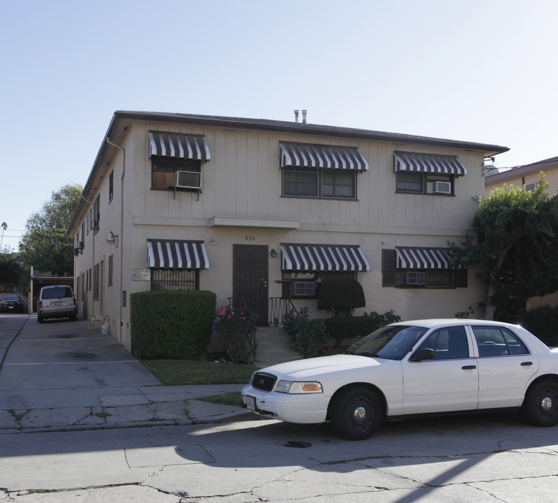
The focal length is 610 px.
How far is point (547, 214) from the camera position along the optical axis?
53.2 ft

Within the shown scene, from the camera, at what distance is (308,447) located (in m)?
7.57

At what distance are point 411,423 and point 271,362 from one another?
5.88 meters

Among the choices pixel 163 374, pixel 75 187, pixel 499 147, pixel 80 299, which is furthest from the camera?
pixel 75 187

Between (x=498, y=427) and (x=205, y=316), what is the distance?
7.28 meters

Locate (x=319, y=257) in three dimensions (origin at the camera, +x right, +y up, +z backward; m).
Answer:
(1.07, -0.16, -16.28)

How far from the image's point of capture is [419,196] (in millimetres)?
17719

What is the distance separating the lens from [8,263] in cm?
6538

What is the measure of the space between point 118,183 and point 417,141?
342 inches

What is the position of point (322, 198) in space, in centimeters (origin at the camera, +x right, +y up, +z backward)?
(117, 144, -1677)

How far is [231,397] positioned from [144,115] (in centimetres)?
782

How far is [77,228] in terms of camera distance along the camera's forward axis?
121ft

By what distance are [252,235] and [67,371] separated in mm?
5912

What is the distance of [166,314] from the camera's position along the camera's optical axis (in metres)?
13.9

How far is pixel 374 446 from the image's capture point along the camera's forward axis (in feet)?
24.9

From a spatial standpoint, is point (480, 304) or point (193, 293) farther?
point (480, 304)

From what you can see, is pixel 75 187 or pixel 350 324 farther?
pixel 75 187

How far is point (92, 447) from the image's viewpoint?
7.60m

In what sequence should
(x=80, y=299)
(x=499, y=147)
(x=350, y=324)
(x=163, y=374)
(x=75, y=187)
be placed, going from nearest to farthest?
(x=163, y=374), (x=350, y=324), (x=499, y=147), (x=80, y=299), (x=75, y=187)

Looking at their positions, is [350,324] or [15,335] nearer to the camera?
[350,324]

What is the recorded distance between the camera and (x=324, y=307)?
16.2 m

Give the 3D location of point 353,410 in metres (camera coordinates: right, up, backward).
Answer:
(0.95, -2.03, -7.85)

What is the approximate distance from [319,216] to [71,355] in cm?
726
